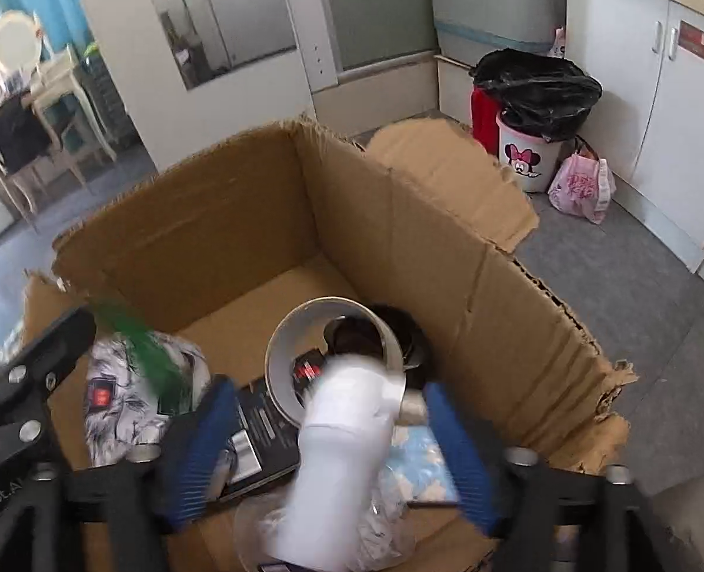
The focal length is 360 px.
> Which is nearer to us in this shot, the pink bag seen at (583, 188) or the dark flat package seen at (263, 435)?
the dark flat package
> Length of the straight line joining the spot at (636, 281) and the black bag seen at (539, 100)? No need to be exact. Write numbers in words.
twenty-three inches
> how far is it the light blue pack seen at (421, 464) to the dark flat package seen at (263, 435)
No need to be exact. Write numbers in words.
four inches
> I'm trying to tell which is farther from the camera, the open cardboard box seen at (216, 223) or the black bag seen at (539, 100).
the black bag
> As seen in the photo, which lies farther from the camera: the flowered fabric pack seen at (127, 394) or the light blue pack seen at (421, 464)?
the light blue pack
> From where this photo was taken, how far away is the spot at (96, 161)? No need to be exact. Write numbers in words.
seventy-five inches
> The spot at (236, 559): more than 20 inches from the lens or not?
no
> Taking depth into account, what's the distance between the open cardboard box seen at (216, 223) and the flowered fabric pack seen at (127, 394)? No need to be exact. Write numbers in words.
six inches
